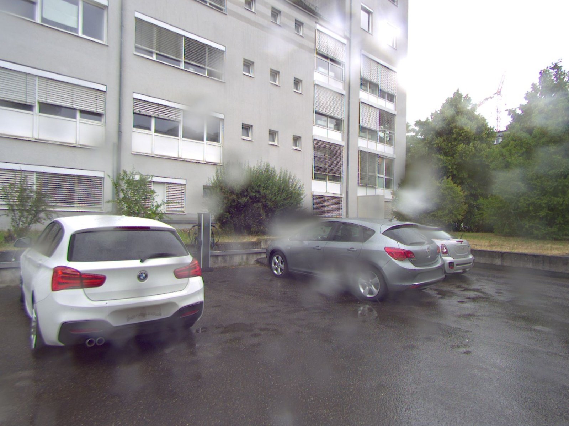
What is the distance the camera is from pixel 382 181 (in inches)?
1113

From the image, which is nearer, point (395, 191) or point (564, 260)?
point (564, 260)

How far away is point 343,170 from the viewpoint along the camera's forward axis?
73.2ft

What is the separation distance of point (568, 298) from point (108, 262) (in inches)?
396

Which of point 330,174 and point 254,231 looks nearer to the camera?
point 254,231

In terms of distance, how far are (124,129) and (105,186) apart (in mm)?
2278

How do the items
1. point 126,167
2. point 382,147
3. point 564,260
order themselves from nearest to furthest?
point 564,260 < point 126,167 < point 382,147

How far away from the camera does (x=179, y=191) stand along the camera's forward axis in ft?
48.9

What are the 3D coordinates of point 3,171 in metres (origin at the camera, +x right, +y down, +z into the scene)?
(-9.01, -1.28, 10.87)

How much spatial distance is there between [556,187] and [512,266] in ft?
28.4

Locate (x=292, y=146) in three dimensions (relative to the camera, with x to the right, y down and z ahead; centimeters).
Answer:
(40, -354, 1934)

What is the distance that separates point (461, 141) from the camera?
30.7m

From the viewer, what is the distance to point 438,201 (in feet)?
67.6

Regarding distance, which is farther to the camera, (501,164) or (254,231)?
(501,164)

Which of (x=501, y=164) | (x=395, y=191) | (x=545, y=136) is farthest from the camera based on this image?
(x=395, y=191)

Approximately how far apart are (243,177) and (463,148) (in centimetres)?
2619

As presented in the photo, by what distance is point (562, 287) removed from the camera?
27.2ft

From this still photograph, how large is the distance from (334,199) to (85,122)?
1486cm

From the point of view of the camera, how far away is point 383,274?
6275 mm

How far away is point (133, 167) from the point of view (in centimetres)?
1346

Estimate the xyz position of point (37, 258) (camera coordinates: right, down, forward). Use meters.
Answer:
(-2.68, 0.47, 3.69)

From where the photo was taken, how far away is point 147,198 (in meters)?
11.6

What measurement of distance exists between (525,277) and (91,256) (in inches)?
379
